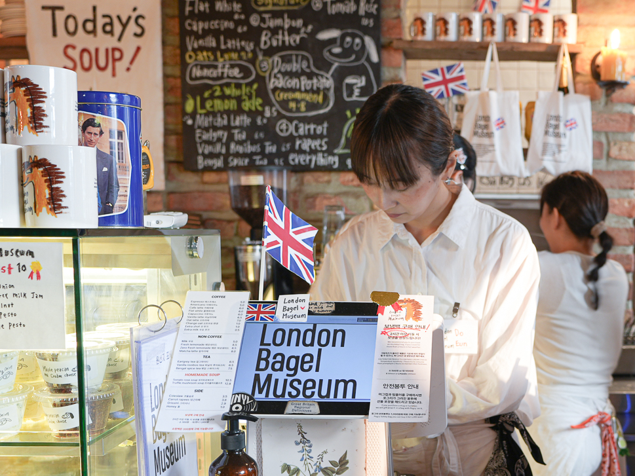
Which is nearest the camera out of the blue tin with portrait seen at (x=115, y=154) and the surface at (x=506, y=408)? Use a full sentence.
Of the blue tin with portrait seen at (x=115, y=154) and the surface at (x=506, y=408), the one in front from the camera's view is the blue tin with portrait seen at (x=115, y=154).
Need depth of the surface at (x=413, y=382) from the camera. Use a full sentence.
Measured from the camera, the surface at (x=413, y=382) is 1.33 metres away.
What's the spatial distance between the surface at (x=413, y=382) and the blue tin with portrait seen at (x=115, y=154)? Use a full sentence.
distance from the surface at (x=413, y=382) to the blue tin with portrait seen at (x=115, y=154) is roughly 0.47 metres
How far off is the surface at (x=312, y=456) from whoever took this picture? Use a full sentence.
Looking through the camera, the surface at (x=312, y=456) is about 1.38 metres away.
